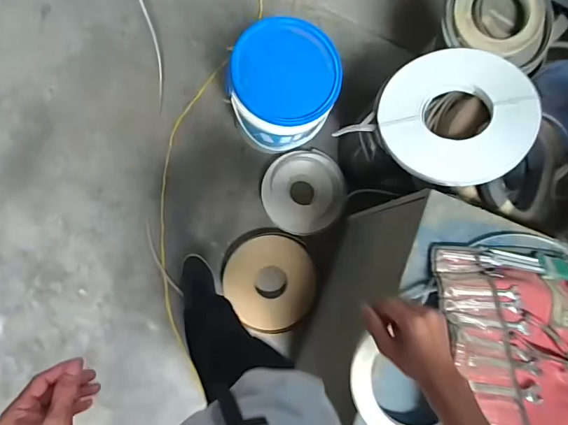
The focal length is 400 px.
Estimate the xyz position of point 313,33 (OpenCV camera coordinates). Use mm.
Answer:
(79, -483, 1073)

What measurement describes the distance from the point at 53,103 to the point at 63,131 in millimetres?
146

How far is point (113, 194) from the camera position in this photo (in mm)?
1350

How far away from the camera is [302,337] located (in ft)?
4.256

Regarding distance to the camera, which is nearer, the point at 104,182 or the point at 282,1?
the point at 104,182

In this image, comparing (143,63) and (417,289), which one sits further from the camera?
(143,63)

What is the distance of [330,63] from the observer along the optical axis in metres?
1.078

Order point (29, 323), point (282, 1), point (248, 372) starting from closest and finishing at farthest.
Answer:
point (248, 372) → point (29, 323) → point (282, 1)

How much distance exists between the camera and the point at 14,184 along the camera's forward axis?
4.192ft

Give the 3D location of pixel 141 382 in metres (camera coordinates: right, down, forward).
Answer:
(-0.449, 0.536, 1.254)

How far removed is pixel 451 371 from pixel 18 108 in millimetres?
1479

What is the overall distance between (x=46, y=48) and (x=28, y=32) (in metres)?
0.072

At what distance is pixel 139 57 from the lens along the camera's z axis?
1.352m

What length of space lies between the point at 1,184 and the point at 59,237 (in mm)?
240

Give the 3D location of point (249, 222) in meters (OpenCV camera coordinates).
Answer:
(-0.117, 0.035, 1.360)

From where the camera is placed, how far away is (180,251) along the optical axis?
4.410 feet

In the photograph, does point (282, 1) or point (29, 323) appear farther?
point (282, 1)

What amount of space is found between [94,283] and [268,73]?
2.869 feet

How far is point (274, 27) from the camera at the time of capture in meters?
1.056

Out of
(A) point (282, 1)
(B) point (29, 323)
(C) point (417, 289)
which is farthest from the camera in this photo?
(A) point (282, 1)

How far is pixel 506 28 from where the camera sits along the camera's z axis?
3.582 feet

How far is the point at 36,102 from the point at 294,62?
0.911m

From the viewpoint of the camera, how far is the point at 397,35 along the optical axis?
1.558 meters
